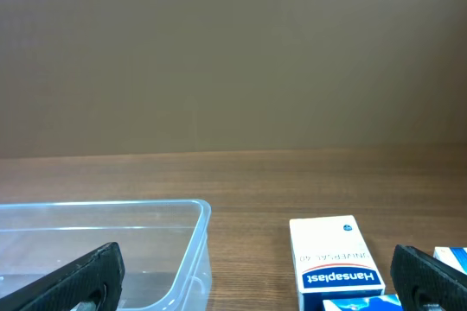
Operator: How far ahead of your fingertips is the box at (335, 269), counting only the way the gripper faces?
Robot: 13.5cm
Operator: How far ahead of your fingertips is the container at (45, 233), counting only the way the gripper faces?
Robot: 17.8cm
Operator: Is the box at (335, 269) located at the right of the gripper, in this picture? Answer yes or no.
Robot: yes
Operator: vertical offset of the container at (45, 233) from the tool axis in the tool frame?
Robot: 14.4cm down
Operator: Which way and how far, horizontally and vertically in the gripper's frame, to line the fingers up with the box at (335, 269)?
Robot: 6.9cm right, then 14.8cm down
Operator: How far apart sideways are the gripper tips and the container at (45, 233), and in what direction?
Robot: 25.2cm left
